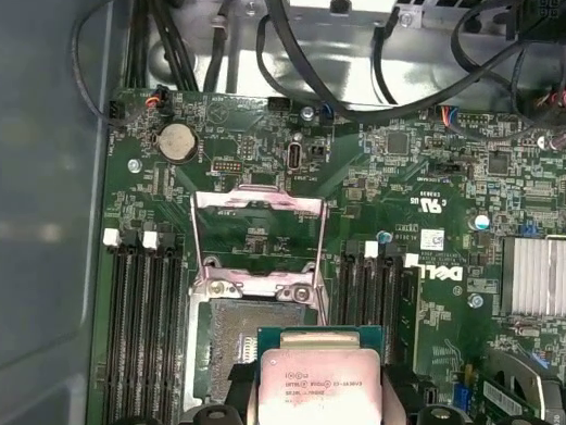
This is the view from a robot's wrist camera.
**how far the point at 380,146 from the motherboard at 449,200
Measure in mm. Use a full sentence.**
A straight line from the point at 380,146 to the motherboard at 449,200 would be 50 mm long.

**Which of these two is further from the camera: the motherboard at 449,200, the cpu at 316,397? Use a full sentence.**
From the camera's viewpoint, the farther of the motherboard at 449,200 and the cpu at 316,397 is the motherboard.

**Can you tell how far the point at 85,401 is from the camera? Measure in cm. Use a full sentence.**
The distance between the lens and the point at 85,401 is 23.9 cm.

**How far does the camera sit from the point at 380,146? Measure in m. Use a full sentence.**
The camera sees the point at 380,146 at a depth of 0.243 m.

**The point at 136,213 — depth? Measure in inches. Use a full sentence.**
In this image, the depth of the point at 136,213 is roughly 9.6 in.

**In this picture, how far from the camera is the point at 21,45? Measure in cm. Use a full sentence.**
The point at 21,45 lies at roughly 16.9 cm from the camera.

